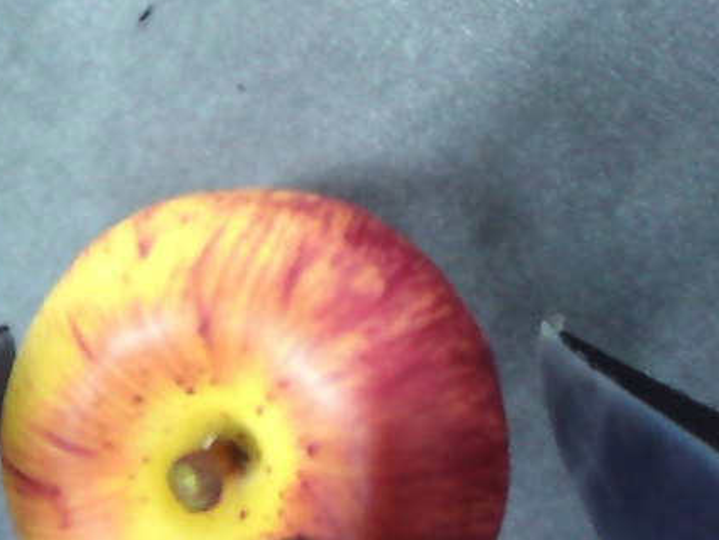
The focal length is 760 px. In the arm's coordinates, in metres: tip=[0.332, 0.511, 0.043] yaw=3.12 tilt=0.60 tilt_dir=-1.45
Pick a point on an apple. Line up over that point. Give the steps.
Apple: at (252, 372)
Spot straight below the gripper: (286, 347)
Offset right in the image ≈ -0.001 m
Offset up in the image ≈ -0.005 m
Image right, in the arm's axes = (cos(yaw), sin(yaw)) = (cos(3.12), sin(3.12)) = (-1.000, 0.022)
Image up, in the arm's axes = (-sin(yaw), cos(yaw)) = (-0.022, -1.000)
Move = offset right × image right + offset up × image up = -0.001 × (-1.000, 0.022) + (-0.005) × (-0.022, -1.000) = (0.001, 0.005) m
New position = tip + move = (0.332, 0.511) + (0.001, 0.005) = (0.333, 0.516) m
Length of the move = √(0.001² + 0.005²) = 0.005 m
Lined up to begin with (within 0.02 m)? 0.005 < 0.02, so yes
